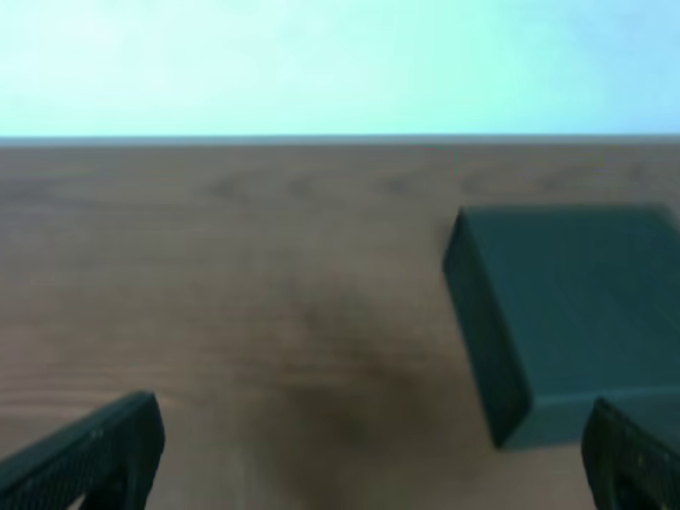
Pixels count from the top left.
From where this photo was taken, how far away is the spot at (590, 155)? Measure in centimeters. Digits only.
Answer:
59.8
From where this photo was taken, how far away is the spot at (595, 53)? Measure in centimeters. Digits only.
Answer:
56.7
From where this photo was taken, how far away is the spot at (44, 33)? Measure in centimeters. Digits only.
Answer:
50.6
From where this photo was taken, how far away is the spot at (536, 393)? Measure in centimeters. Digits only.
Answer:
27.4
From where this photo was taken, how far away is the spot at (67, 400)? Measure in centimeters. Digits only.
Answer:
34.0
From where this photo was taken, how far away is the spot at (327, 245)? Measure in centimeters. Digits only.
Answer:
45.8
